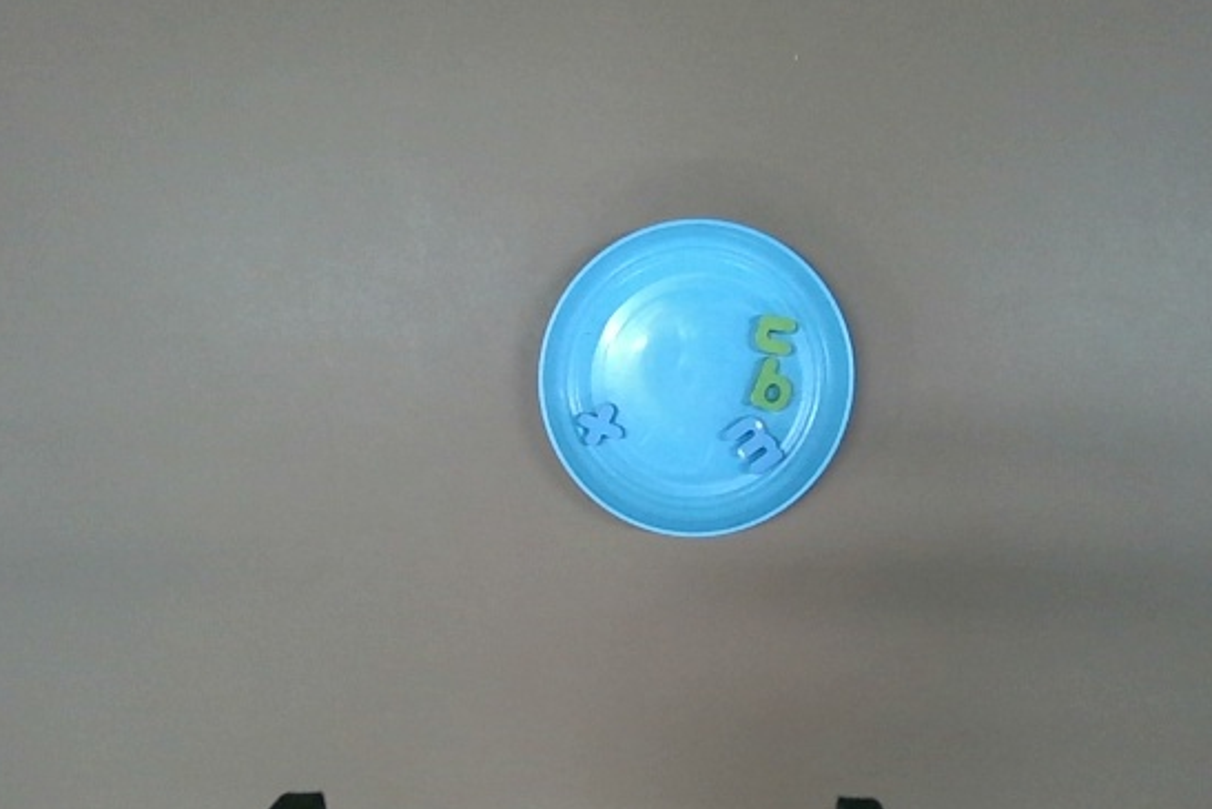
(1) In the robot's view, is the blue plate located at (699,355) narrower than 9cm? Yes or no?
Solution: no
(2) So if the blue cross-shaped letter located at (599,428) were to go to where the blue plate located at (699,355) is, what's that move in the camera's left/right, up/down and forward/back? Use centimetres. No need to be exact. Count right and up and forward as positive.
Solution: (+7, +5, -1)
